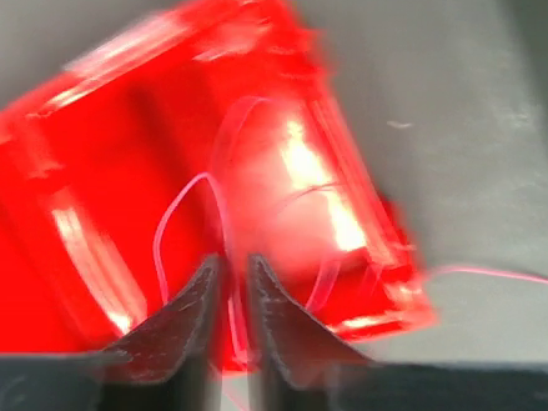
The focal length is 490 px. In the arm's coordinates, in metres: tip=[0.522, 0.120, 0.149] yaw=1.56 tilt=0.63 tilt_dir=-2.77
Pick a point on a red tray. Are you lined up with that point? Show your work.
Red tray: pixel (10, 241)
Spot straight below the gripper: (298, 170)
Error right in the image ≈ -0.179 m
Error up in the image ≈ -0.056 m
Image right, in the arm's axes = (cos(yaw), sin(yaw)) = (cos(1.56), sin(1.56)) = (0.011, 1.000)
Image up, in the arm's axes = (-sin(yaw), cos(yaw)) = (-1.000, 0.011)
Move = error right × image right + error up × image up = -0.179 × (0.011, 1.000) + (-0.056) × (-1.000, 0.011) = (0.054, -0.180) m
Goal = tip + move = (0.522, 0.120) + (0.054, -0.180) = (0.576, -0.060) m
Distance to move = √(0.054² + (-0.180)²) = 0.188 m
Lined up (within 0.02 m)? 0.188 ≥ 0.02, so no
